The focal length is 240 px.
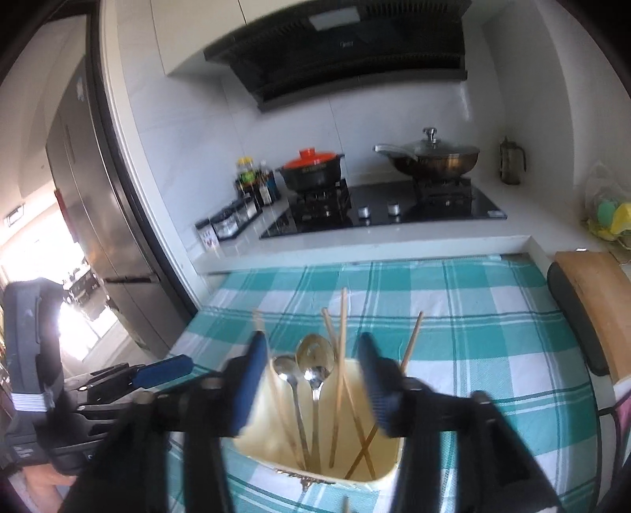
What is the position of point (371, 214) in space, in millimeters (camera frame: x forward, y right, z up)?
(687, 178, 173)

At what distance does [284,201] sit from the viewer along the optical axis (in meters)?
1.058

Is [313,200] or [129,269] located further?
[129,269]

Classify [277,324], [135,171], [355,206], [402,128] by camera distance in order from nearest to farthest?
[277,324], [135,171], [355,206], [402,128]

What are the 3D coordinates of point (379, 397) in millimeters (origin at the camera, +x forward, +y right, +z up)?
(83, 27, -49)

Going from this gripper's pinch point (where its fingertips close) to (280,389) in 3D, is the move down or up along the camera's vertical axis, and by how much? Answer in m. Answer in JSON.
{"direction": "down", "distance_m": 0.097}

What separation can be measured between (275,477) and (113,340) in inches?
109.54

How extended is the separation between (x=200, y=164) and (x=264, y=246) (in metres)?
0.467

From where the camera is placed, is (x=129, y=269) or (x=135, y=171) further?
(x=129, y=269)

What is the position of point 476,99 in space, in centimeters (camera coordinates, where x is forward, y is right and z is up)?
(62.7, 68.8, 71.9)

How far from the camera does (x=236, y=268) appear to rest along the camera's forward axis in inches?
28.54

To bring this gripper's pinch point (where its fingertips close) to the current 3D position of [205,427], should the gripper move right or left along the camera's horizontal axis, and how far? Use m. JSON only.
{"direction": "left", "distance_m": 0.034}

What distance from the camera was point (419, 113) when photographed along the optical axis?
76.7cm

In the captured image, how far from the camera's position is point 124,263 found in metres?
0.858

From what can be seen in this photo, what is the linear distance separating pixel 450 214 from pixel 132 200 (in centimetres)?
94.8

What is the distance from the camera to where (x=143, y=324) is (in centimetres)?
119.2

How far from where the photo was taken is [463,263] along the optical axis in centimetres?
47.7

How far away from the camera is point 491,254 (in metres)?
0.462

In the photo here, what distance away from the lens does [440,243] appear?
1.637 feet

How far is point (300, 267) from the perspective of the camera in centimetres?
64.6

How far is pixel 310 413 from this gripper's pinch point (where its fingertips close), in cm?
17.1

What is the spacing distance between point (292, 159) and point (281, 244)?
573 millimetres

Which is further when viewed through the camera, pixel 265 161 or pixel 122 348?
pixel 122 348

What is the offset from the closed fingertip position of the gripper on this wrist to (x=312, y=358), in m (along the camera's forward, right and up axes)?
(0.099, 0.000, -0.048)

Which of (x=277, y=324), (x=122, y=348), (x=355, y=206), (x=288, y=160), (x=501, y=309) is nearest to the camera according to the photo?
(x=501, y=309)

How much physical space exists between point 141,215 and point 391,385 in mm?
812

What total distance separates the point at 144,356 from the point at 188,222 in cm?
161.8
